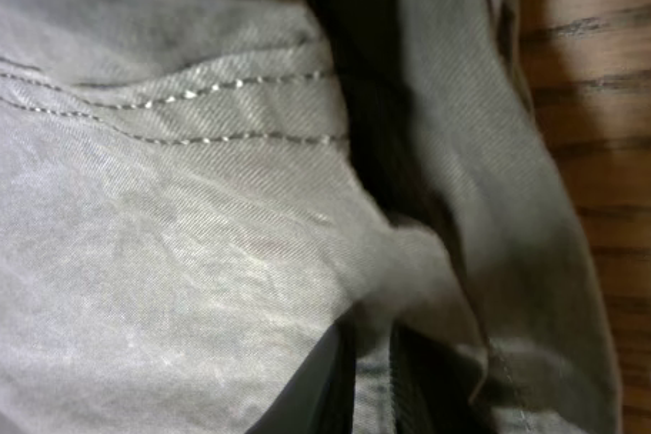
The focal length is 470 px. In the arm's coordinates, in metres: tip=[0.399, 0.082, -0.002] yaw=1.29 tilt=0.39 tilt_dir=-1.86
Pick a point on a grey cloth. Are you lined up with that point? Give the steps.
Grey cloth: pixel (170, 210)
Going straight down, the gripper lands at: (374, 344)
Offset right in the picture ≈ -0.050 m
Offset up in the picture ≈ 0.022 m
Picture right, in the arm's axes = (cos(yaw), sin(yaw)) = (cos(1.29), sin(1.29)) = (0.277, 0.961)
Picture up, in the arm's axes = (-sin(yaw), cos(yaw)) = (-0.961, 0.277)
Move = offset right · picture right + offset up · picture up = -0.050 · (0.277, 0.961) + 0.022 · (-0.961, 0.277) = (-0.035, -0.042) m
Target = tip + move = (0.399, 0.082) + (-0.035, -0.042) = (0.364, 0.040) m
Distance to move = √((-0.035)² + (-0.042)²) = 0.055 m
Lined up (within 0.02 m)? 0.055 ≥ 0.02, so no
